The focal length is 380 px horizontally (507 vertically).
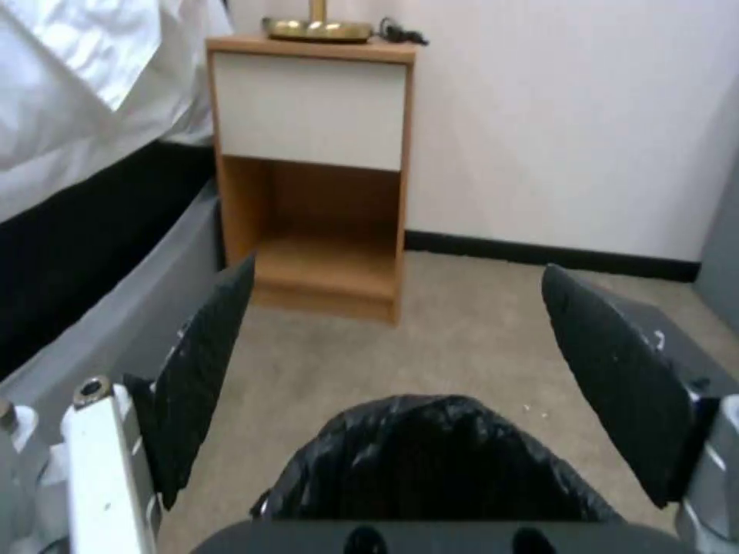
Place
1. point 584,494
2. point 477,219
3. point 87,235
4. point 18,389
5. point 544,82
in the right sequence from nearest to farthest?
point 584,494 → point 18,389 → point 87,235 → point 544,82 → point 477,219

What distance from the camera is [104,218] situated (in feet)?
1.783

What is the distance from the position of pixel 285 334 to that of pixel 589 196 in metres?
0.848

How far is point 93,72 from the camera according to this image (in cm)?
43.0

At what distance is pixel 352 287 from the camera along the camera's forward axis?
0.846 meters

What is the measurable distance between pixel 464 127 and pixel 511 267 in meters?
0.330

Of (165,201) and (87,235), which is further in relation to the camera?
(165,201)

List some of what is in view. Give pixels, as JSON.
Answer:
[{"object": "crinkly black bag", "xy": [431, 453]}]

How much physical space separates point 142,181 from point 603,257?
3.722 ft

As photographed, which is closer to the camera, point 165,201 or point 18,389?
point 18,389

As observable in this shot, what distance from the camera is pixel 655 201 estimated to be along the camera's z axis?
1001mm

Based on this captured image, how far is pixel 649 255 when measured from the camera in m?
1.051

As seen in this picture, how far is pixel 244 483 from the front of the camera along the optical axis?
1.817 feet

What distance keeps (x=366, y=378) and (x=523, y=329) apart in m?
0.394

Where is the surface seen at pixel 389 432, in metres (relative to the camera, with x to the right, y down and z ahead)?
(0.015, 0.088, 0.280)

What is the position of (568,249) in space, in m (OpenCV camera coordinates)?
(0.566, -0.055, 1.070)

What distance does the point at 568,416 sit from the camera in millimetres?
685

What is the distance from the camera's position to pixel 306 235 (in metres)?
1.008
